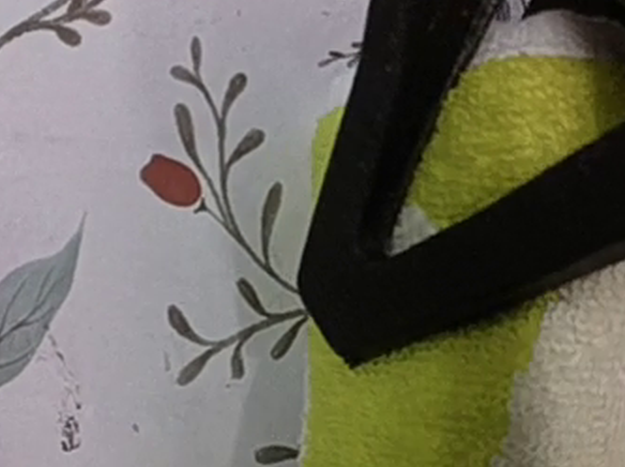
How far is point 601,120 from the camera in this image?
0.232 feet

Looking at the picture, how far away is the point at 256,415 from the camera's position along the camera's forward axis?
107 millimetres

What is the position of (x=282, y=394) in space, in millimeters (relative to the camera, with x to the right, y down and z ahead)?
(-6, 28, 109)

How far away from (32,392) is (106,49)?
56 mm

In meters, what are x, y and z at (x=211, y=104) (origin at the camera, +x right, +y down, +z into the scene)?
(-0.018, -0.022, 0.108)

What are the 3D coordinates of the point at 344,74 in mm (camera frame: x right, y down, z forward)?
(6, -30, 118)

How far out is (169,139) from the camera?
0.344ft

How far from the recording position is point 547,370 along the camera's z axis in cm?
7.0

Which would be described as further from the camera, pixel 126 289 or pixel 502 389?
pixel 126 289

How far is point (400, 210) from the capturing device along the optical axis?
0.09m

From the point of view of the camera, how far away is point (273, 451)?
0.11m

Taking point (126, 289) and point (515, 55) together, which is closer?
point (515, 55)

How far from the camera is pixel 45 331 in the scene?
9.5 centimetres

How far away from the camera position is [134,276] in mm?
101

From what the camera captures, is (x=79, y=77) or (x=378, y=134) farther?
(x=79, y=77)

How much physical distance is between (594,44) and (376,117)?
2.9cm

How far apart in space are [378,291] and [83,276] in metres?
0.05

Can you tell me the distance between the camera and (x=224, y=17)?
0.11 m

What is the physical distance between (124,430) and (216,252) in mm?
33

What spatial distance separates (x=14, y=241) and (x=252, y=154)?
43mm
